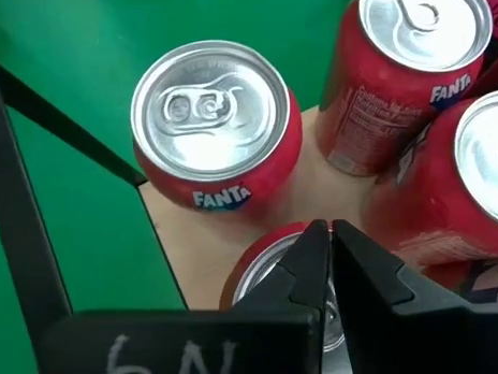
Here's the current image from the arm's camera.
What's the actual width across the red canned beverage at x=215, y=112? Answer in cm. Return JSON.
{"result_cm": 5.9}

What's the distance from my viewpoint to the red canned beverage at x=215, y=112? Answer in cm. Return JSON.
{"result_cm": 12.0}

